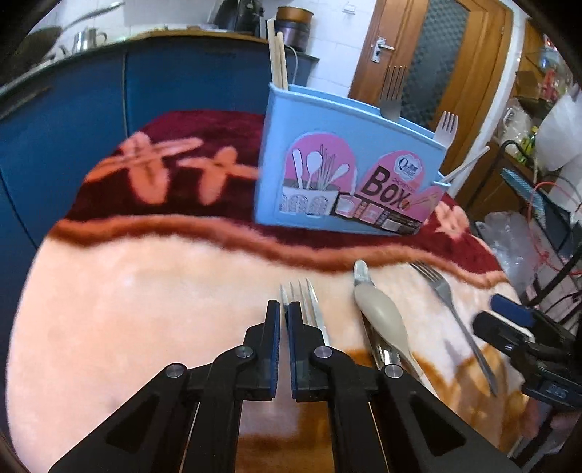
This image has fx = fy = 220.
If I'm looking through this camera, how far away is the beige-handled utensil located at [380, 313]?
13.3 centimetres.
depth of the surface at [164, 80]
That's 44.0 centimetres.
Tell me the distance from the viewpoint to the light blue utensil box located at [349, 171].
It's 15.2 centimetres away.
Can you measure the beige-handled utensil located at [380, 313] to the steel fork located at [309, 302]?
4.8 centimetres or so.
what depth is the surface at [263, 440] at
Looks like 8.3 centimetres.
Please tell me the depth of the steel fork located at [309, 302] as seen from the camera.
13.7 centimetres or so.
